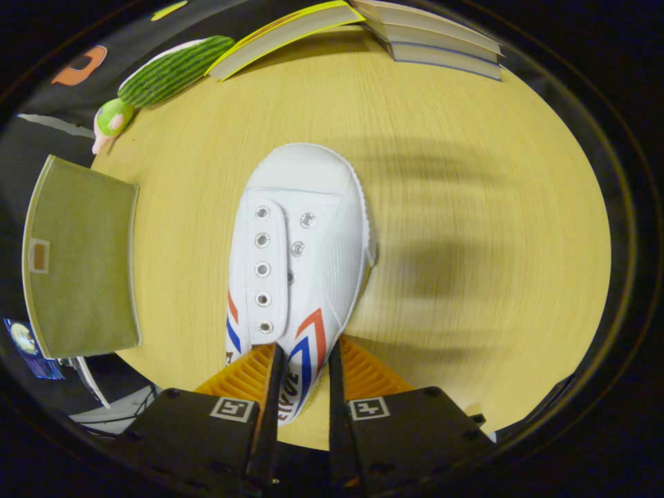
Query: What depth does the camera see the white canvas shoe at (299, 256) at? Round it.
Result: 0.13 metres.
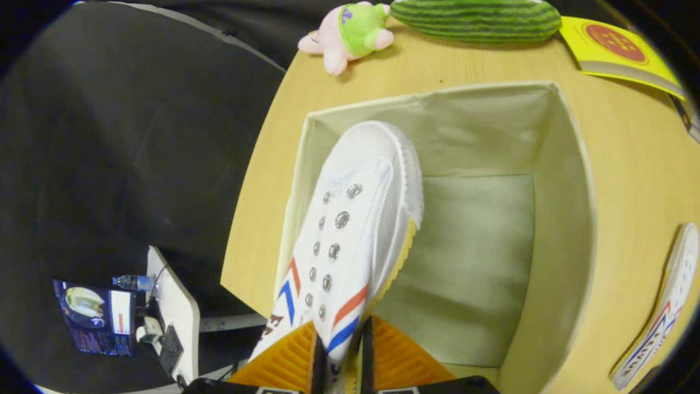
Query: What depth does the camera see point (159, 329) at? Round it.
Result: 0.66 metres.
